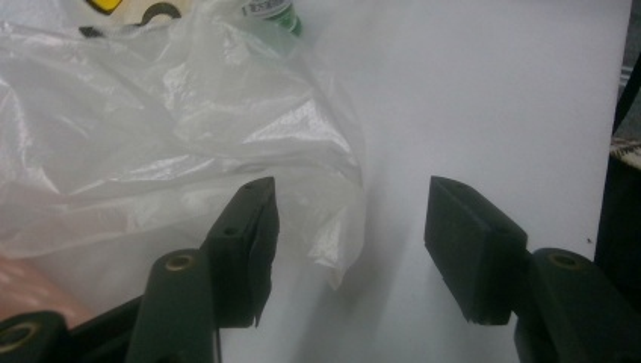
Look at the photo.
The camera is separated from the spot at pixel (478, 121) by 16 cm.
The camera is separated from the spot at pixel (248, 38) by 19 cm.
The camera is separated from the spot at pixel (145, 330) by 5 cm.
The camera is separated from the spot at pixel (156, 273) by 6 cm.
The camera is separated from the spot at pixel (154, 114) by 17 cm.
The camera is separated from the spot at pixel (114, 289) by 12 cm.
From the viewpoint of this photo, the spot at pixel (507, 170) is 15 cm away.
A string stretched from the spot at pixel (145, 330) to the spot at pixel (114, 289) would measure 9 cm.
